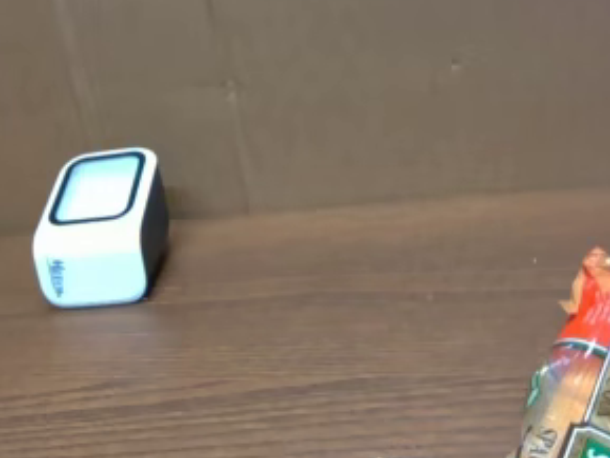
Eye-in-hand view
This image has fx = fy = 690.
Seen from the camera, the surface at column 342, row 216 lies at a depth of 620 mm.
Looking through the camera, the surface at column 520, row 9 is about 548 mm away.
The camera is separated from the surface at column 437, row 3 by 555 mm.
